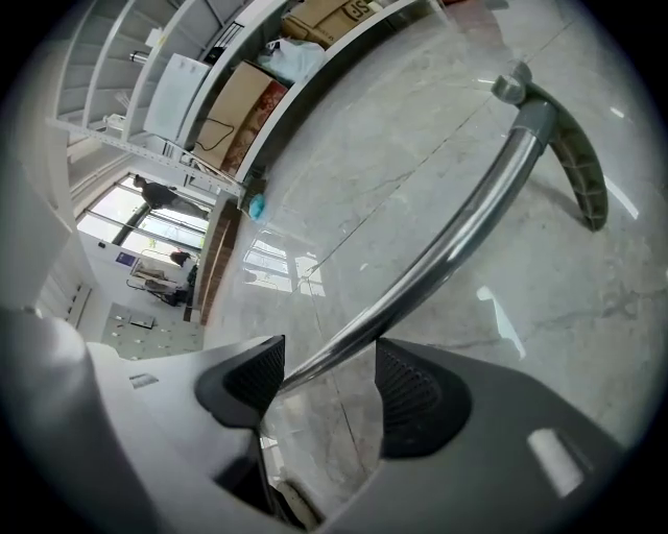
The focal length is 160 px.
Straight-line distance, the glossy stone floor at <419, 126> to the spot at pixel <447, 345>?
About 0.26 metres

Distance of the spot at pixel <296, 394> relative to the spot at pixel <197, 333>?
About 3.32 metres

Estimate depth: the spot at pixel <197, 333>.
About 2.19 metres

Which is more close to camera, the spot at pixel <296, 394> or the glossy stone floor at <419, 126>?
The glossy stone floor at <419, 126>

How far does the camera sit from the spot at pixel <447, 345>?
About 0.10 metres

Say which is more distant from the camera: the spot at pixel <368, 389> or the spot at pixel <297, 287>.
The spot at pixel <297, 287>

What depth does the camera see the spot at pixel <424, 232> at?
About 0.14 metres

